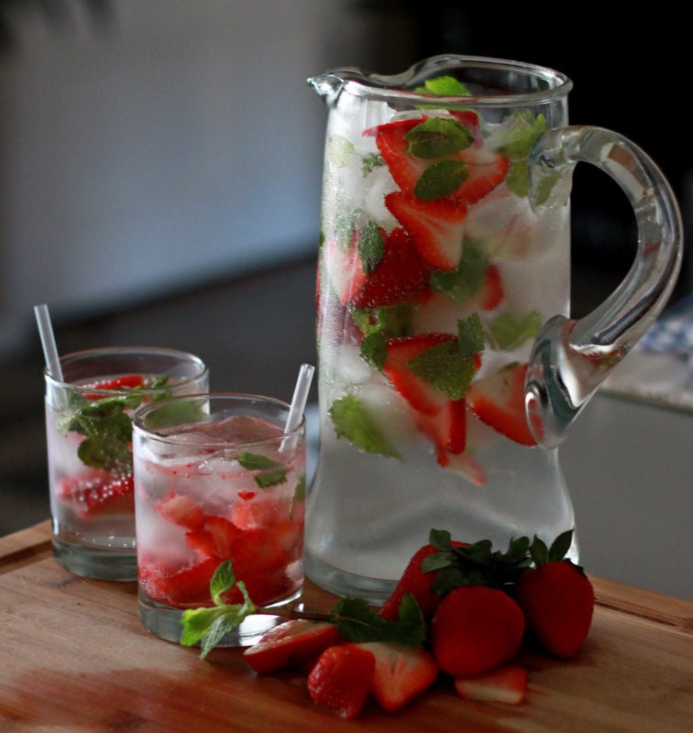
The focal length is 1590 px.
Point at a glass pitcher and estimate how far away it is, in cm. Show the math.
Location: (459, 309)
Opposite edges: (379, 602), (503, 63)
Span in the image = √((503 − 379)² + (602 − 63)²) = 553 px
Physical span ≈ 23.5 cm
Depth = focal length × physical span ÷ span in the image = 1590 × 23.5 ÷ 553 = 67.6 cm
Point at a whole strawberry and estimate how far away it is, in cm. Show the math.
Location: (556, 598)
Opposite edges: (537, 537), (566, 658)
Span in the image = √((566 − 537)² + (658 − 537)²) = 124 px
Physical span ≈ 5.1 cm
Depth = focal length × physical span ÷ span in the image = 1590 × 5.1 ÷ 124 = 65.4 cm
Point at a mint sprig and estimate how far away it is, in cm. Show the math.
Location: (217, 615)
Opposite edges: (190, 646), (238, 580)
Span in the image = √((238 − 190)² + (646 − 580)²) = 82 px
Physical span ≈ 3.3 cm
Depth = focal length × physical span ÷ span in the image = 1590 × 3.3 ÷ 82 = 64.0 cm
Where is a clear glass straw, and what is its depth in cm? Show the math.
Location: (48, 342)
Opposite edges: (39, 305), (59, 381)
Span in the image = √((59 − 39)² + (381 − 305)²) = 79 px
Physical span ≈ 3.7 cm
Depth = focal length × physical span ÷ span in the image = 1590 × 3.7 ÷ 79 = 74.5 cm
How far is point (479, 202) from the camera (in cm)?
66.3
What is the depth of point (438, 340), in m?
0.666
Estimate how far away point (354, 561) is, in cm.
70.1
